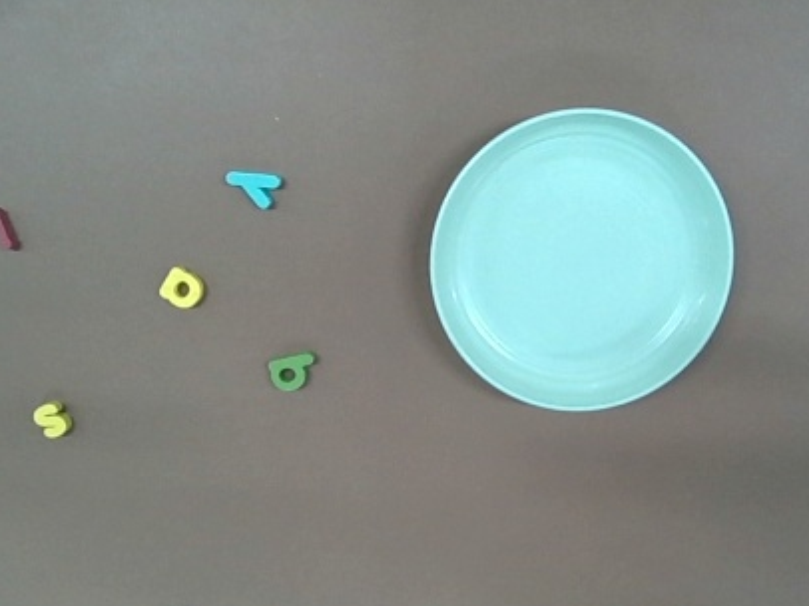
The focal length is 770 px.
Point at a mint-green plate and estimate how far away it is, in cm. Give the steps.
Location: (580, 268)
Opposite edges: (431, 260), (732, 260)
Size in the image = 732 - 431 = 301 px
Real size ≈ 19.7 cm
Distance from the camera = focal length * real size / size in the image = 770 * 19.7 / 301 = 50.4 cm
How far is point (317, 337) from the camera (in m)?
0.542
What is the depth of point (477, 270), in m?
0.524
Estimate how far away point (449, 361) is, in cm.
54.7
